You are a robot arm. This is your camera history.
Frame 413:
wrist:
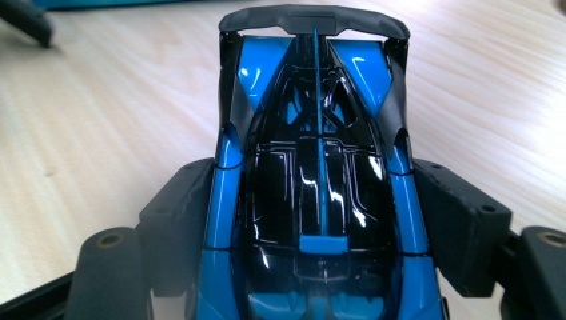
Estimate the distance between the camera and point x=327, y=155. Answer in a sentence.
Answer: The distance from the camera to point x=327, y=155 is 77mm.
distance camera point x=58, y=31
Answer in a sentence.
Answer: The estimated depth of point x=58, y=31 from the camera is 216mm.
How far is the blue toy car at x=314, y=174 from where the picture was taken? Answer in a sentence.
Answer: The camera depth at the blue toy car at x=314, y=174 is 75mm.
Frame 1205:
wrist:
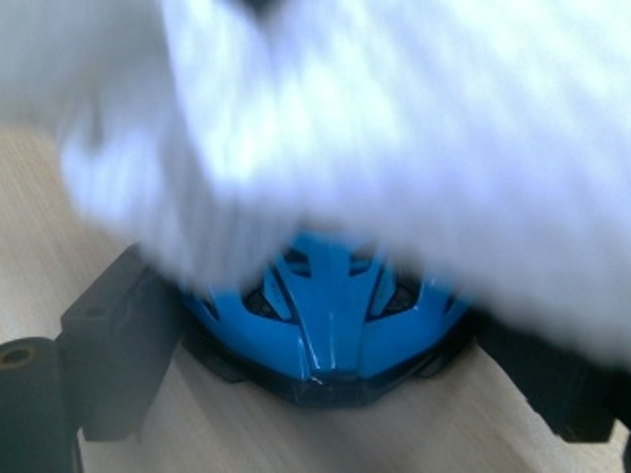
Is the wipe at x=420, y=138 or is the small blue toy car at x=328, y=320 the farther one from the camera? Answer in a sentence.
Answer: Comparing the wipe at x=420, y=138 with the small blue toy car at x=328, y=320, the object at greater depth is the small blue toy car.
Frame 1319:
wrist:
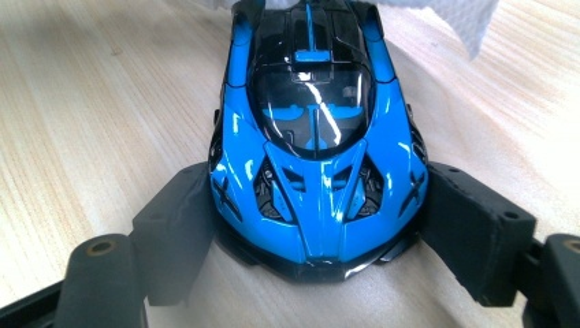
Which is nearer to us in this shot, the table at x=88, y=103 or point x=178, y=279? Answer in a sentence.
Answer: Of the table at x=88, y=103 and point x=178, y=279, nearest the camera position is point x=178, y=279.
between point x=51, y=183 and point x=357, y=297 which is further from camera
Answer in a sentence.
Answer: Between point x=357, y=297 and point x=51, y=183, the one that lies farther from the camera is point x=51, y=183.
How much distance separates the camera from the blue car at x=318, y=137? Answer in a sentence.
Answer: The camera sees the blue car at x=318, y=137 at a depth of 83mm.
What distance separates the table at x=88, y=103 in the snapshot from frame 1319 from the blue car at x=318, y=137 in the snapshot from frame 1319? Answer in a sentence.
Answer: A string stretched from the table at x=88, y=103 in the snapshot from frame 1319 to the blue car at x=318, y=137 in the snapshot from frame 1319 would measure 114mm.
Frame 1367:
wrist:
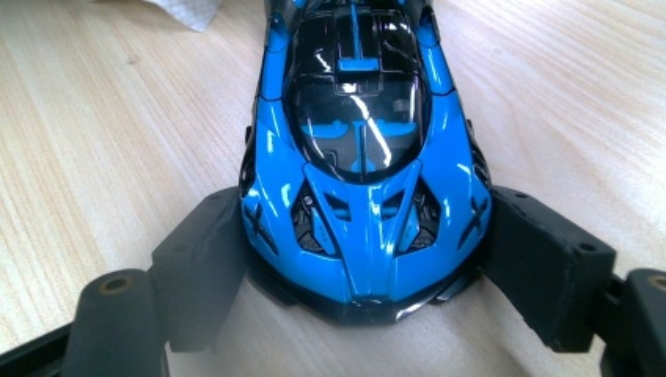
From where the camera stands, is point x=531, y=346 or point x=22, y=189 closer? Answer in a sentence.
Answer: For point x=531, y=346 versus point x=22, y=189, closer to the camera is point x=531, y=346.
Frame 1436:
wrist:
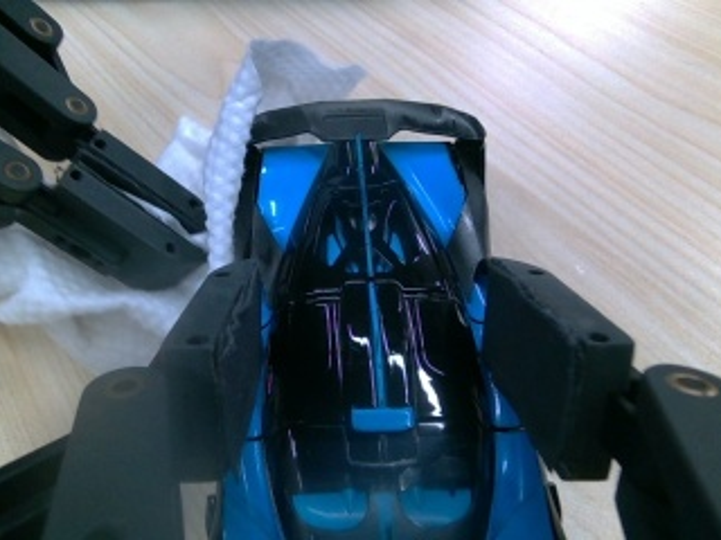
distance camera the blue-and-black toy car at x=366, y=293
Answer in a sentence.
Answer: In camera coordinates, the blue-and-black toy car at x=366, y=293 has a depth of 92mm.
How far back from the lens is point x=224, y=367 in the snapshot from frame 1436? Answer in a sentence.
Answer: Point x=224, y=367 in the snapshot from frame 1436 lies at roughly 67mm from the camera.
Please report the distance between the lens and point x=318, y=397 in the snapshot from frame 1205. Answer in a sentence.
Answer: Point x=318, y=397 in the snapshot from frame 1205 is at a depth of 77mm.
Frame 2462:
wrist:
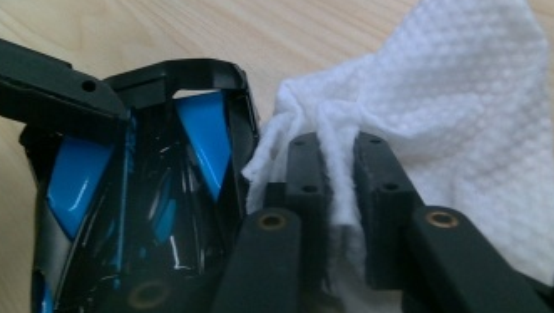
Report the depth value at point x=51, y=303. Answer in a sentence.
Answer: Point x=51, y=303 appears at a camera distance of 88mm.
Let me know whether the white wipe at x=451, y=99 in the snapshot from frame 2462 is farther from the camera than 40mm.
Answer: yes
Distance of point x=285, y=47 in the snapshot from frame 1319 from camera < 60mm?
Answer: no
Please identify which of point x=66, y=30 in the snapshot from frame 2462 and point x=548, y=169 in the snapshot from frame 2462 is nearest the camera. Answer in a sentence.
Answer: Depth-wise, of point x=66, y=30 in the snapshot from frame 2462 and point x=548, y=169 in the snapshot from frame 2462, the nearer is point x=548, y=169 in the snapshot from frame 2462.
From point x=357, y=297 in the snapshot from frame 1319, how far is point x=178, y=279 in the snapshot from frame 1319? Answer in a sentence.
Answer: The estimated distance from point x=178, y=279 in the snapshot from frame 1319 to point x=357, y=297 in the snapshot from frame 1319 is 55mm.
